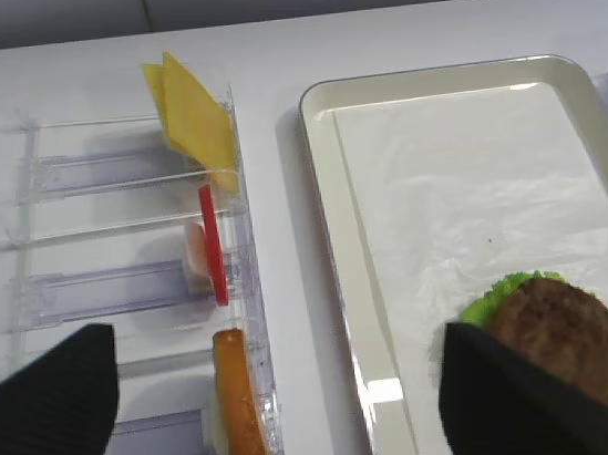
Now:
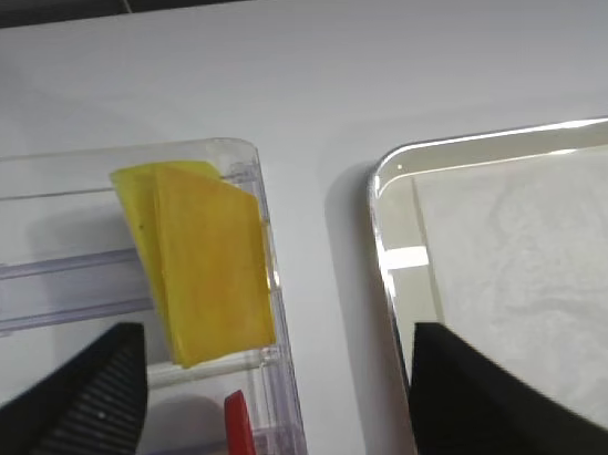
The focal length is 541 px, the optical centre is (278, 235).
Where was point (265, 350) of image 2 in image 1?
[232, 202]
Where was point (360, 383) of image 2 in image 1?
[296, 226]
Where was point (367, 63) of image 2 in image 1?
[303, 55]
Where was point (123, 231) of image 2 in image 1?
[143, 141]
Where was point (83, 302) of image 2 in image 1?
[114, 179]
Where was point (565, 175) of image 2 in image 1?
[431, 109]
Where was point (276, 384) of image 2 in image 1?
[239, 225]
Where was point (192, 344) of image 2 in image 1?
[180, 138]
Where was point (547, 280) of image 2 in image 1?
[422, 166]
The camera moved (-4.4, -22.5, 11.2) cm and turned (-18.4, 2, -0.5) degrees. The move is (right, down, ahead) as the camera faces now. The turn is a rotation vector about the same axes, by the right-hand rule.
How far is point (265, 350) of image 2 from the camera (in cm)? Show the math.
Match in image 1: (232, 202)
Lens distortion: small
Corrected for the turn = (232, 202) rotated by (18.4, -2, 0.5) degrees = (210, 17)
Parallax in y = 17 - 350 = -333 px
Pixels from centre = 17 - 235 = -218 px
Depth = (focal length * move down - pixels from centre * move ahead) / parallax = (541 * (-22.5) - (-218) * 11.2) / (-333) = (-12172.5 - (-2441.6)) / (-333) = -9730.9 / (-333) = 29.2 cm
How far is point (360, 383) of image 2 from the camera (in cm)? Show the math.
Match in image 1: (296, 226)
Lens distortion: small
Corrected for the turn = (296, 226) rotated by (18.4, -2, 0.5) degrees = (278, 45)
Parallax in y = 45 - 383 = -338 px
Pixels from centre = 45 - 235 = -190 px
Depth = (focal length * move down - pixels from centre * move ahead) / parallax = (541 * (-22.5) - (-190) * 11.2) / (-338) = (-12172.5 - (-2128)) / (-338) = -10044.5 / (-338) = 29.7 cm
